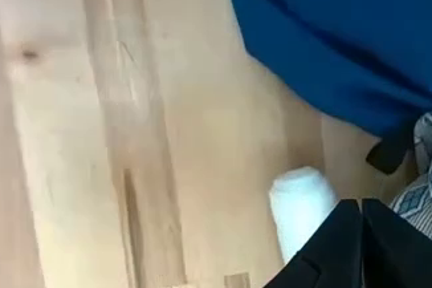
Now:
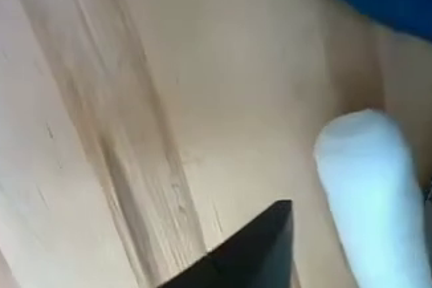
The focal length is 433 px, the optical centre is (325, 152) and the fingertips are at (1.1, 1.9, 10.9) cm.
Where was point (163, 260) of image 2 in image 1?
[150, 266]
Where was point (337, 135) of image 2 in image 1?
[286, 180]
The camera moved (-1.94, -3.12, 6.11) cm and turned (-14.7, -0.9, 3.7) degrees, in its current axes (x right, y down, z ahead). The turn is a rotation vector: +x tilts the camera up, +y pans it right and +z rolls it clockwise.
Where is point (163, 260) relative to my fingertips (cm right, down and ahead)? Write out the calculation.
In image 1: (150, 266)
Lens distortion: small
Corrected for the turn = (150, 266) rotated by (14.7, 0.9, -3.7) degrees = (168, 162)
Disparity in y = 162 - 260 = -98 px
Pixels from centre = 162 - 152 = 10 px
Depth = (focal length * move down - pixels from centre * move ahead) / disparity = (433 * (-3.12) - 10 * 6.11) / (-98) = (-1350.96 - 61.1) / (-98) = -1412.06 / (-98) = 14.4 cm
Right of the camera = (x - centre x) * depth / focal length = (163 - 325) * 14.4 / 433 = -5.4 cm
Down from the camera = (y - centre y) * depth / focal length = (260 - 152) * 14.4 / 433 = 3.6 cm
Offset = (right, down, depth) - fingertips = (-5.4, 3.6, 14.4) - (1.1, 1.9, 10.9) = (-6.5, 1.7, 3.5) cm
Between the fingers? no
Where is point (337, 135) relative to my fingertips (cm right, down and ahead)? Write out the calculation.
In image 1: (286, 180)
Lens distortion: small
Corrected for the turn = (286, 180) rotated by (14.7, 0.9, -3.7) degrees = (291, 70)
Disparity in y = 70 - 135 = -65 px
Pixels from centre = 70 - 152 = -82 px
Depth = (focal length * move down - pixels from centre * move ahead) / disparity = (433 * (-3.12) - (-82) * 6.11) / (-65) = (-1350.96 - (-501.02)) / (-65) = -849.94 / (-65) = 13.1 cm
Right of the camera = (x - centre x) * depth / focal length = (337 - 325) * 13.1 / 433 = 0.4 cm
Down from the camera = (y - centre y) * depth / focal length = (135 - 152) * 13.1 / 433 = -0.5 cm
Offset = (right, down, depth) - fingertips = (0.4, -0.5, 13.1) - (1.1, 1.9, 10.9) = (-0.7, -2.4, 2.2) cm
Between the fingers? no
